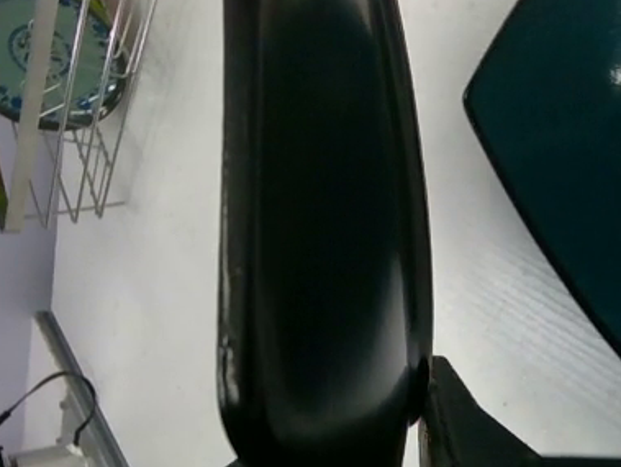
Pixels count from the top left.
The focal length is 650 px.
**Pixel (544, 343) or pixel (333, 374): which one is nearer the camera?
[A] pixel (333, 374)
[B] pixel (544, 343)**
A

**how far away is pixel (515, 335) from the camera in this shot
[A] 224.9 centimeters
[B] 111.1 centimeters
[C] 54.9 centimeters
[D] 27.1 centimeters**
D

**Okay, pixel (87, 64) versus pixel (335, 0): which one's closer to the camera?
[A] pixel (87, 64)
[B] pixel (335, 0)**
B

**Could you figure out which of pixel (282, 230) and pixel (534, 362) is farther away?
[A] pixel (534, 362)
[B] pixel (282, 230)**
A

